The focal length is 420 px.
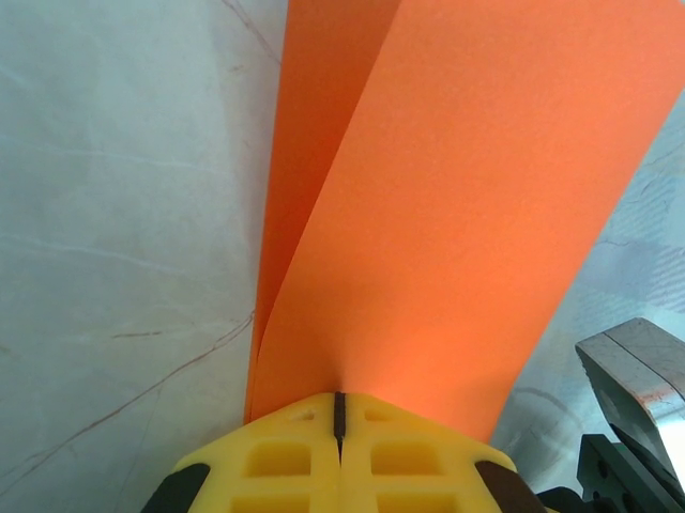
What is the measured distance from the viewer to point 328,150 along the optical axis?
71mm

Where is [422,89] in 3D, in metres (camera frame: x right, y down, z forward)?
(0.016, -0.031, 0.077)

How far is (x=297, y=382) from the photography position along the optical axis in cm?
8.3

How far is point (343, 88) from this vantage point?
0.225 ft

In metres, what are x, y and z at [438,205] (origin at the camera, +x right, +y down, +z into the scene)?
(0.022, -0.011, 0.091)

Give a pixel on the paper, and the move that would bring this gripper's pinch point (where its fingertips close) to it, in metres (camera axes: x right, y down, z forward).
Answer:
[450, 214], offset (0.025, -0.045, 0.002)

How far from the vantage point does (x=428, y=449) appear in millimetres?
68

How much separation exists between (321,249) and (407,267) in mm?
24

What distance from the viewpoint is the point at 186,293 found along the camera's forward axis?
0.213 ft

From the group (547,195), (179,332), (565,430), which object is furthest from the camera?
(565,430)

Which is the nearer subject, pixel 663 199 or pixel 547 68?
pixel 547 68

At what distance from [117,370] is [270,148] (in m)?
0.041

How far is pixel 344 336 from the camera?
8.6cm

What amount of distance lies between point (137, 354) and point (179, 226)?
0.067 ft

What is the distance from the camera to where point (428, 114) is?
0.264 feet

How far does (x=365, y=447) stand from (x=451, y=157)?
0.059m

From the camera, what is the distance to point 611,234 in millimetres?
183

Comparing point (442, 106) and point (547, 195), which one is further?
point (547, 195)
